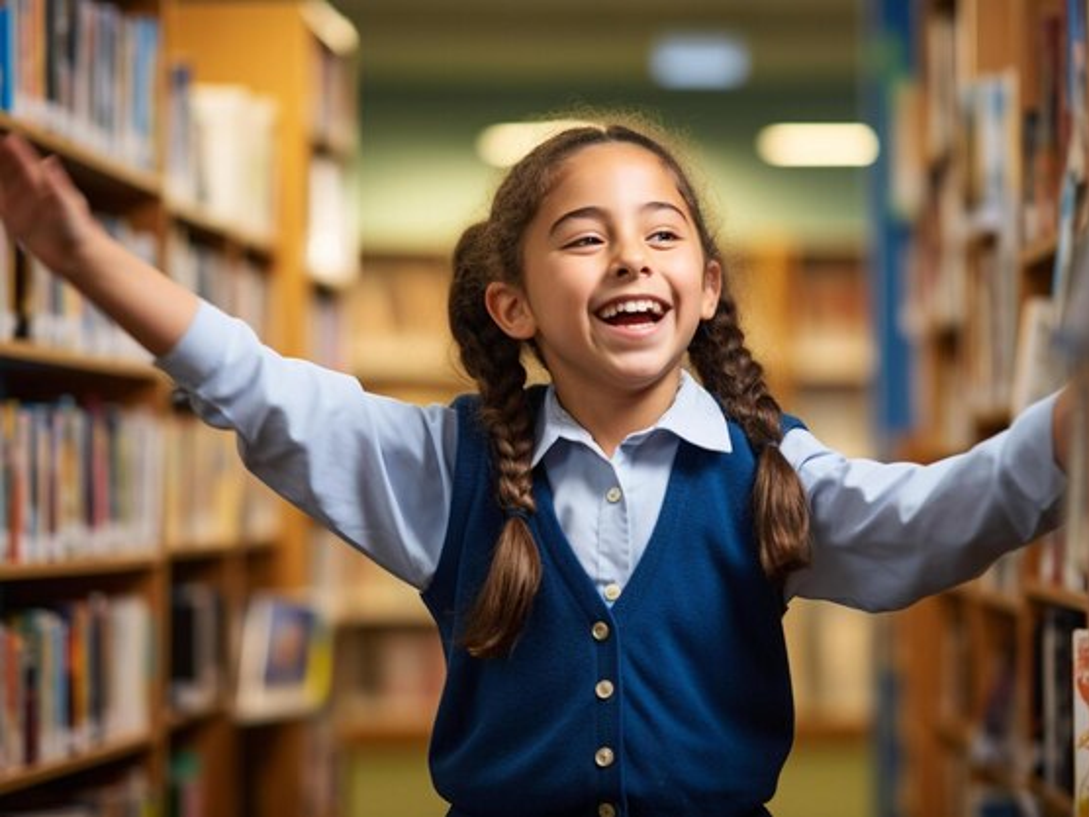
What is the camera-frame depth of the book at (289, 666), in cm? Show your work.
Opposite edges: (267, 593), (267, 722)
Actual size across the line of sight ≈ 36.4 cm
Size in pixels = 722 - 593 = 129 px
Focal length ≈ 1680 px
Distance from the camera = focal length * actual size / size in pixels = 1680 * 36.4 / 129 = 474.0 cm
